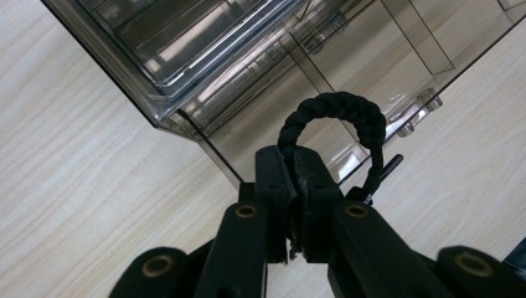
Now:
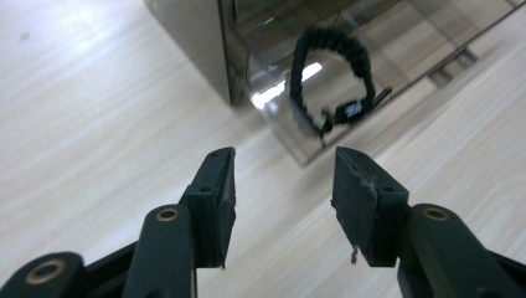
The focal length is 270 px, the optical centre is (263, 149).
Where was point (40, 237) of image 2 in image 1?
[42, 284]
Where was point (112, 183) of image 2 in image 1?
[94, 230]
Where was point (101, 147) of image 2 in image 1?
[73, 196]
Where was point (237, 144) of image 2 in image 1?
[207, 181]
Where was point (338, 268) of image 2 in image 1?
[297, 281]
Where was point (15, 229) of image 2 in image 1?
[17, 280]
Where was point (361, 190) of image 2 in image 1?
on the gripper
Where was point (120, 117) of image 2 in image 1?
[84, 161]
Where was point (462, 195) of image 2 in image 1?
[407, 210]
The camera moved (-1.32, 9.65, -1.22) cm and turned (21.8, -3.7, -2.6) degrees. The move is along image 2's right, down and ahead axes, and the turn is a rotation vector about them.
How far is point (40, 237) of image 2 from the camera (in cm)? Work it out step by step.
Same point in image 1: (42, 284)
Lens distortion: small
Without the rotation = (42, 284) rotated by (-21.8, 3.7, 2.6) degrees = (-3, 422)
Parallax in y = 422 − 237 = 185 px
Pixels from centre = 422 − 149 = 273 px
Depth = (focal length × move down − pixels from centre × move ahead) ÷ parallax = (270 × 9.65 − 273 × (-1.22)) ÷ 185 = (2605.5 − (-333.06)) ÷ 185 = 2938.56 ÷ 185 = 15.9 cm
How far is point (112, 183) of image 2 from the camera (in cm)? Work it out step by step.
Same point in image 1: (94, 230)
Lens distortion: small
Without the rotation = (94, 230) rotated by (-21.8, 3.7, 2.6) degrees = (79, 347)
Parallax in y = 347 − 183 = 164 px
Pixels from centre = 347 − 149 = 198 px
Depth = (focal length × move down − pixels from centre × move ahead) ÷ parallax = (270 × 9.65 − 198 × (-1.22)) ÷ 164 = (2605.5 − (-241.56)) ÷ 164 = 2847.06 ÷ 164 = 17.4 cm
